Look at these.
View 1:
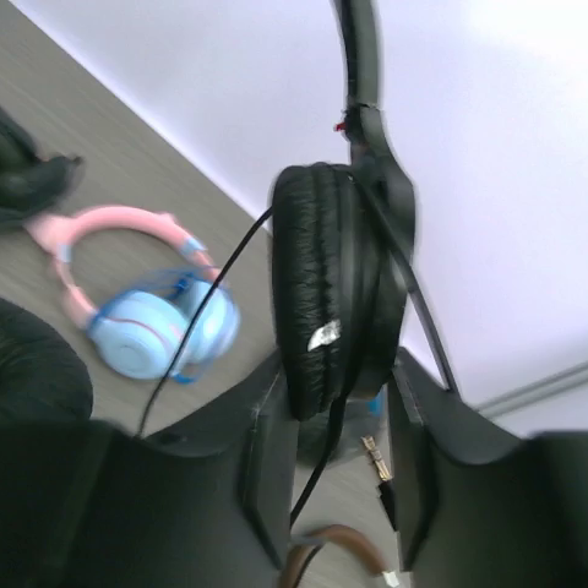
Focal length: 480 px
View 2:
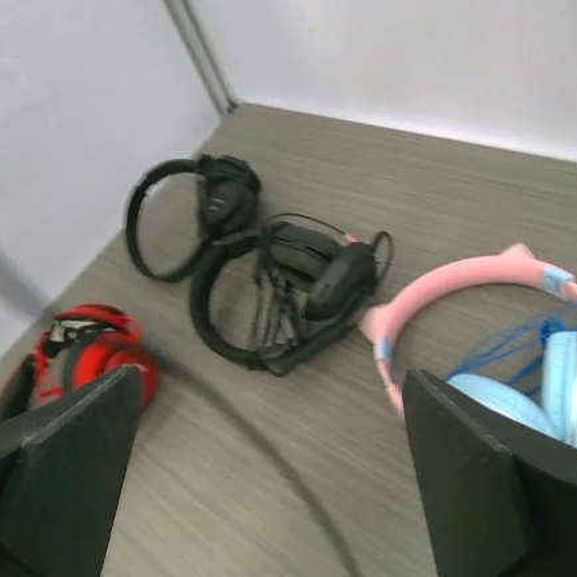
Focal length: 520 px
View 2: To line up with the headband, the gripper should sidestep right.
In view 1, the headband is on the left.
